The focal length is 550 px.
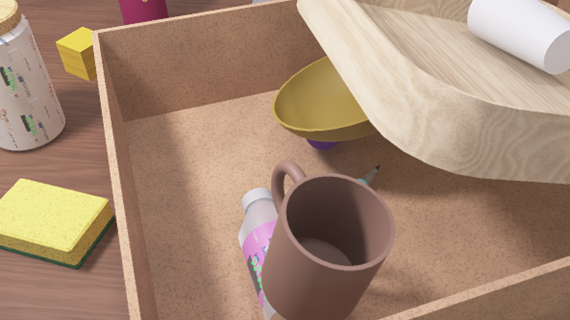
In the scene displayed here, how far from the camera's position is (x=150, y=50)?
0.592m

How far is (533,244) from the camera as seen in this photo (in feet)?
1.630

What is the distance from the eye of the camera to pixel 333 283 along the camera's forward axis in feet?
1.115

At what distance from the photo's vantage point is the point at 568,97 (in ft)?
1.699

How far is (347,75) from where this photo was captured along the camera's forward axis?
0.415 meters

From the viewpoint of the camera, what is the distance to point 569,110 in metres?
0.490

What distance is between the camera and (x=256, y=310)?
45.7 cm

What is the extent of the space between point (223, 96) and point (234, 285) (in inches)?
10.38

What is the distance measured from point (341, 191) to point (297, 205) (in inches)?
1.29

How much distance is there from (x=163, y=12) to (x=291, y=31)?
0.229 metres

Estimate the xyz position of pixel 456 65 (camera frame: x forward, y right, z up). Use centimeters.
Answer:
(50.8, 16.1, 8.8)

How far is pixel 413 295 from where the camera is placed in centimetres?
46.2

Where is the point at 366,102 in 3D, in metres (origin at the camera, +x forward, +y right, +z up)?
(0.382, 0.057, 0.040)

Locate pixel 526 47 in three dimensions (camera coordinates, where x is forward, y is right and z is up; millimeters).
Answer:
(520, 233, 108)

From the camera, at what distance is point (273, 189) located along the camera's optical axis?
0.419m
